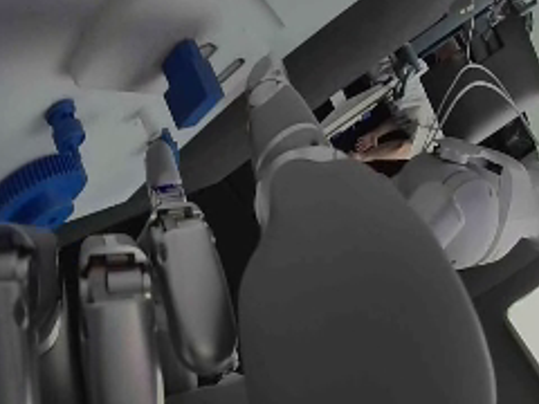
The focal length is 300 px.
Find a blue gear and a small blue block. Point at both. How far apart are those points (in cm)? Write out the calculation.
Blue gear: pixel (39, 173), depth ~ 13.1 cm
Small blue block: pixel (189, 79), depth ~ 11.6 cm
Difference in the image plane ~ 8.5 cm
Depth difference = 13.1 - 11.6 = 1.5 cm
Distance = sqrt(difference in the image plane**2 + depth difference**2) = sqrt(8.5**2 + 1.5**2) = 8.6 cm
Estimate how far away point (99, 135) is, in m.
0.163
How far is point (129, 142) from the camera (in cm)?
19.8
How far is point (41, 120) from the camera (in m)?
0.112
